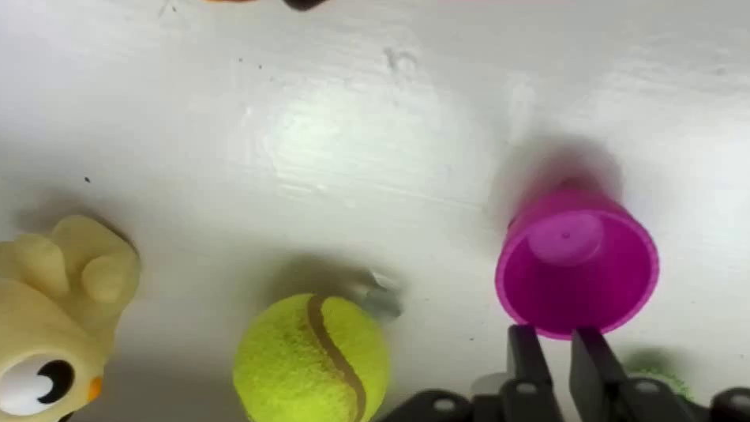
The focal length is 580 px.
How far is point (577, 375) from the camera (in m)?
0.163
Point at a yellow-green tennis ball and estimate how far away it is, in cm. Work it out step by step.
Location: (311, 368)
Edges: (242, 404), (381, 334)
Size in the image = √((381 − 242)² + (404 − 334)²) = 156 px
Physical size ≈ 6.0 cm
Distance = focal length × physical size / size in the image = 580 × 6.0 / 156 = 22.3 cm
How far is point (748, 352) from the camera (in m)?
0.276
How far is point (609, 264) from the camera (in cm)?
23.3
